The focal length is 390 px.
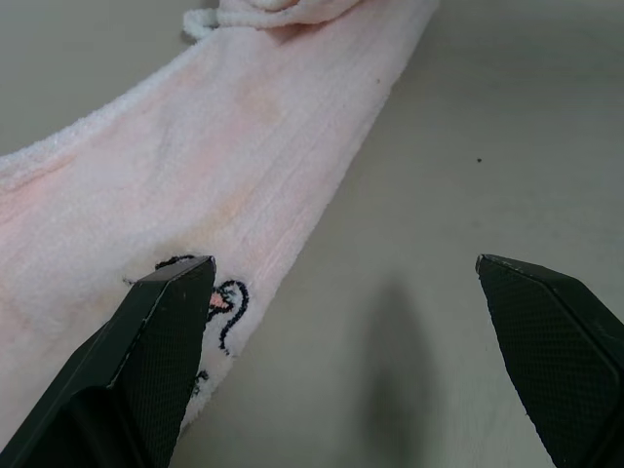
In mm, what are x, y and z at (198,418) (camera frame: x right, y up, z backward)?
(-32, -52, -108)

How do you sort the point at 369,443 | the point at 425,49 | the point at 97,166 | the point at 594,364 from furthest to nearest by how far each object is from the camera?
the point at 425,49 > the point at 97,166 > the point at 369,443 > the point at 594,364

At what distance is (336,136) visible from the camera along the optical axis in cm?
16.3

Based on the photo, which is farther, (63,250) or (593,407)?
(63,250)

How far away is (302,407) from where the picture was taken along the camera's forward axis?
0.365 feet

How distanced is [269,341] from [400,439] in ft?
0.15

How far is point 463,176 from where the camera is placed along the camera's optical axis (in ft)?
0.51

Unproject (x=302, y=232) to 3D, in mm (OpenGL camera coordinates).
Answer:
(-3, 1, -141)

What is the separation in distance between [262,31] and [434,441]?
7.85 inches

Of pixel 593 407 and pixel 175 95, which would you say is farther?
pixel 175 95

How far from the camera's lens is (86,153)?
145 millimetres

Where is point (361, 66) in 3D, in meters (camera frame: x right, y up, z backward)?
(0.025, 0.084, -0.188)

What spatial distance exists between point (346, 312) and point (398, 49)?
0.15m

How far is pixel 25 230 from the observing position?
0.12m

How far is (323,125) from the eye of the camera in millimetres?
165

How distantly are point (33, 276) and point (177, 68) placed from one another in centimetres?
11.7

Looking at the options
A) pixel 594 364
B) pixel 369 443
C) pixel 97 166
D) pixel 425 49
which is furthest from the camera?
pixel 425 49

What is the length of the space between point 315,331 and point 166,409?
6.0 cm

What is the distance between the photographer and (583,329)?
6.4cm

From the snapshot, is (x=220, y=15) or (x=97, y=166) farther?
(x=220, y=15)

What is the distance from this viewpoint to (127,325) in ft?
0.21

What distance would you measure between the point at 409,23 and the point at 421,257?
0.483 ft

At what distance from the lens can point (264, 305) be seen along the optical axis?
0.412ft
